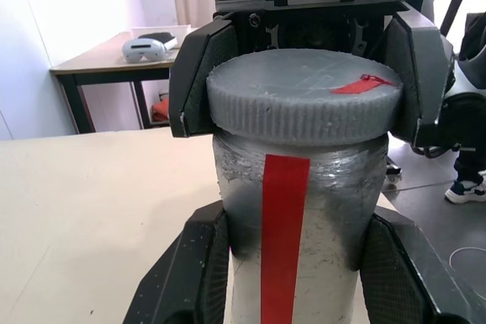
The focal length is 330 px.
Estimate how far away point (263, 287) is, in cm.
8.8
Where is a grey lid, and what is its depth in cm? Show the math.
Pixel: (272, 95)
Endpoints: (208, 97), (399, 97)
Apparent size = 399 − 208 = 191 px
True size ≈ 4.1 cm
Distance = focal length × true size / apparent size = 330 × 4.1 / 191 = 7.1 cm
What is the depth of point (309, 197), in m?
0.072
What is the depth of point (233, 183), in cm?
7.8
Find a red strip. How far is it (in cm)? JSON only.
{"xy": [284, 185], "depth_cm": 7.1}
